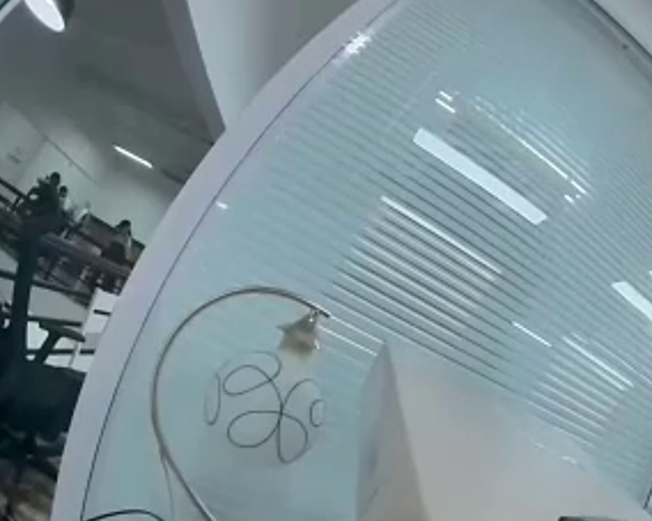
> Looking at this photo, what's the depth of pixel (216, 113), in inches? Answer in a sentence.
Relative to the camera, pixel (216, 113) sits at a depth of 97.3 inches.
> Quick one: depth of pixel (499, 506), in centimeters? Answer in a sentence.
The distance between the lens and pixel (499, 506) is 8.3 centimeters.
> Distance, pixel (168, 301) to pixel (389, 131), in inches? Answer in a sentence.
Pixel (389, 131) lies at a distance from pixel (168, 301) of about 18.3 inches.
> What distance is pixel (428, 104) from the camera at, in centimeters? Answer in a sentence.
From the lens, pixel (428, 104) is about 68.2 centimeters away.
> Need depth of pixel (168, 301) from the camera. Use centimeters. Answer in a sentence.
Pixel (168, 301) sits 56.5 centimeters from the camera.
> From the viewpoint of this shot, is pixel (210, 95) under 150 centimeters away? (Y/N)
N
